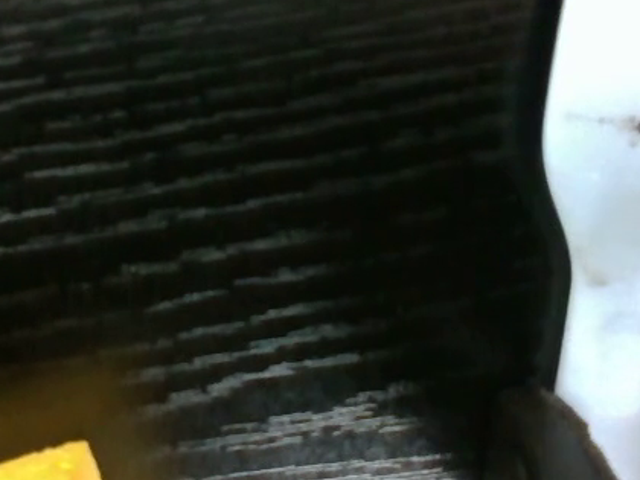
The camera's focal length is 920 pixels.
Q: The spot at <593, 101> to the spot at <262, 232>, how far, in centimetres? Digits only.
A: 4.3
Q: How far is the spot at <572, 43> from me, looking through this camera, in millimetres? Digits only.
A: 112
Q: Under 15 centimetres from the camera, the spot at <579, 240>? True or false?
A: true
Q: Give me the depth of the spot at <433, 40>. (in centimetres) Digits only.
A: 11.2
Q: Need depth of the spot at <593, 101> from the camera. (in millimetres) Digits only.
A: 113
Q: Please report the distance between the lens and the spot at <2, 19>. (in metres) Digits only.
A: 0.109
